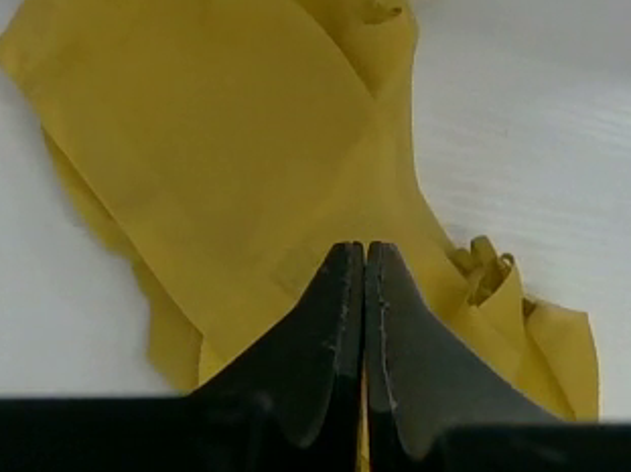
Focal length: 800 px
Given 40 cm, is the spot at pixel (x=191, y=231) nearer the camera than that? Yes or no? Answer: Yes
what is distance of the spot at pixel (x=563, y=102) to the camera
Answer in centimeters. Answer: Close to 32.1 cm.
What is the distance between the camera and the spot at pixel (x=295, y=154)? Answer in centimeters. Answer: Somewhere near 28.2 cm.
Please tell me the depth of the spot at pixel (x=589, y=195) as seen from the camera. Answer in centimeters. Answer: Somewhere near 32.3 cm.
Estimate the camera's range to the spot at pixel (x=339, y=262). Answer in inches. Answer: It's roughly 5.2 in from the lens.
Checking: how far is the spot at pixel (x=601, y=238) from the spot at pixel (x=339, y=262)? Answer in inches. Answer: Close to 8.8 in.
